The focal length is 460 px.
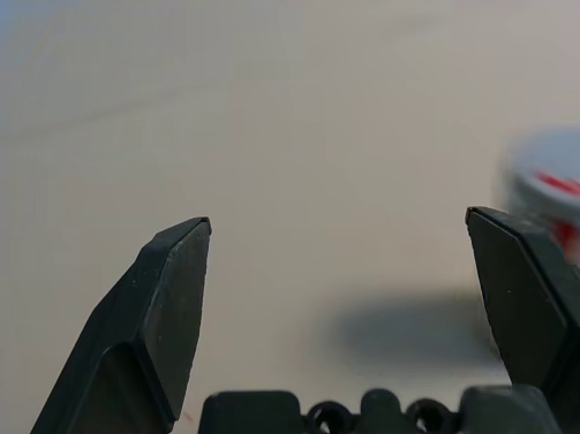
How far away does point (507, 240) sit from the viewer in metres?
0.102

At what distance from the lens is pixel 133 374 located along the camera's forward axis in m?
0.083

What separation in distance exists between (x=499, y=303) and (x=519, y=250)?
0.015m

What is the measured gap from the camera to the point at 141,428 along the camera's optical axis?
8.7cm

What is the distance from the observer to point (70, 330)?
28.8 centimetres

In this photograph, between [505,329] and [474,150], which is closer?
[505,329]

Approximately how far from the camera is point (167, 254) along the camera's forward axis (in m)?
0.101

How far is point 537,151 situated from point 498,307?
0.094 metres

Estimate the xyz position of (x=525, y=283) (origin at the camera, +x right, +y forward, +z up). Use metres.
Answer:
(0.049, 0.092, -0.014)

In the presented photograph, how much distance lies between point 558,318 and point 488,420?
3.1cm

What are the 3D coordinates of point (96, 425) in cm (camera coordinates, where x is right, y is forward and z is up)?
(-3.1, 7.4, -3.4)

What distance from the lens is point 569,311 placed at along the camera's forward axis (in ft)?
0.259

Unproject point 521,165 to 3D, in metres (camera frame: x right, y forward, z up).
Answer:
(0.087, 0.168, 0.020)

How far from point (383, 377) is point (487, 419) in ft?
0.587

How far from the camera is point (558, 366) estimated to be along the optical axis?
0.081m

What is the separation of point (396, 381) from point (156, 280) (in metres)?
0.172

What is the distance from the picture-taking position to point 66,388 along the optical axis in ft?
0.241

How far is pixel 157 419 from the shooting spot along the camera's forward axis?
9.2 centimetres
